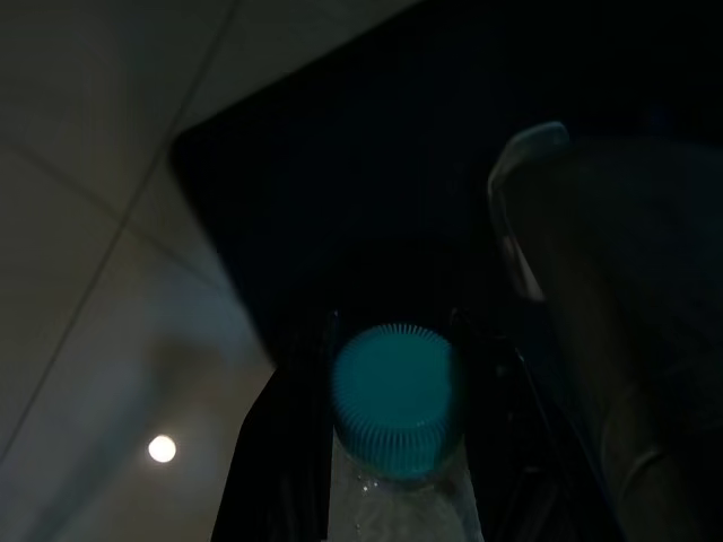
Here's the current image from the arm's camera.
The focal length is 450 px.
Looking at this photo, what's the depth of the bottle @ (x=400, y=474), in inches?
About 3.3 in

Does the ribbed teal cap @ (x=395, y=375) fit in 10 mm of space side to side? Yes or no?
No

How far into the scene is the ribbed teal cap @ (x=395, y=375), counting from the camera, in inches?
About 3.6 in

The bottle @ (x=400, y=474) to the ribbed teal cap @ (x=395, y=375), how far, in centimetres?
About 1.9 cm

